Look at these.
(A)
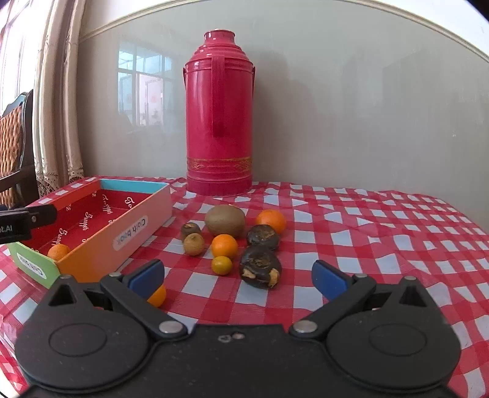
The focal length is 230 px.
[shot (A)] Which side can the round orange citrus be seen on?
Left.
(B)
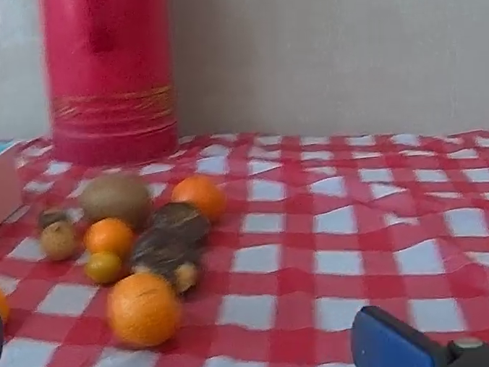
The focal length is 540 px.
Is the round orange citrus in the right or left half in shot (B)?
Left.
